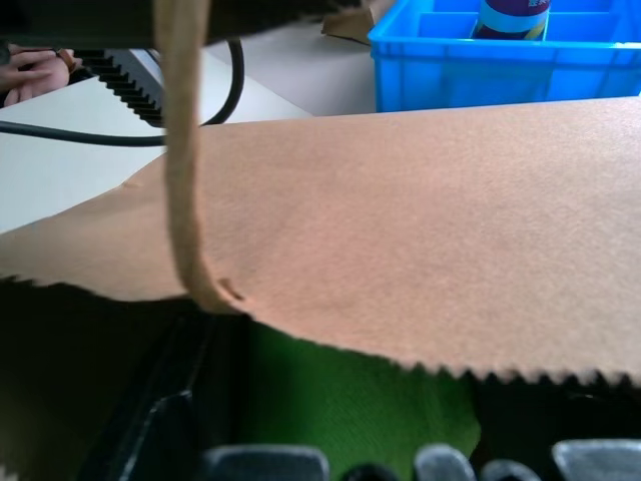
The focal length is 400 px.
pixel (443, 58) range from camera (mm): 315
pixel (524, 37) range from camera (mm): 354
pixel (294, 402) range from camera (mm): 79
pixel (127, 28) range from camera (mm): 58
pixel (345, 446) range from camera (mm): 78
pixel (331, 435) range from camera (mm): 78
